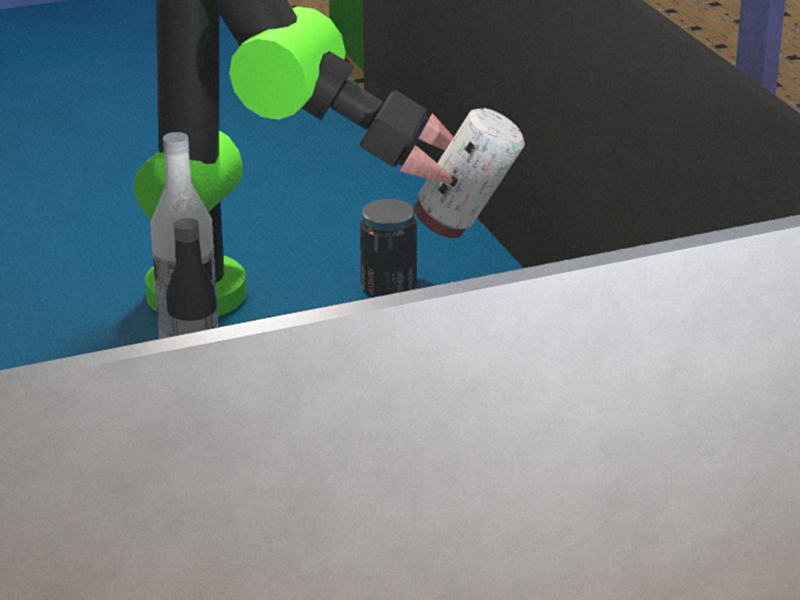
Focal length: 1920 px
- Please tell me whether the jar seen at <473, 172> or pixel <632, 114> is farther from the camera. Answer in a sentence.
- Out of the jar seen at <473, 172> and pixel <632, 114>, the one further from the camera is pixel <632, 114>.
- Of pixel <464, 228> and pixel <723, 388>, which has the smaller depth? Answer in a sentence.
- Pixel <464, 228> and pixel <723, 388> differ in depth, and the closer of them is pixel <723, 388>.
- How far are pixel <465, 147> and the jar seen at <473, 172> from each other? Tell me briefly.
- Pixel <465, 147> and the jar seen at <473, 172> are 0.1 feet apart.
- Is pixel <162, 330> nearer than 4 feet to the camera or not? Reply YES or NO.
- NO.
- distance pixel <723, 388> and pixel <217, 222>
Tell me briefly.
- The distance separating pixel <723, 388> and pixel <217, 222> is roughly 3.0 feet.
- distance pixel <464, 228> and pixel <162, 330>
Answer in a sentence.
- The segment joining pixel <464, 228> and pixel <162, 330> has a length of 1.3 feet.
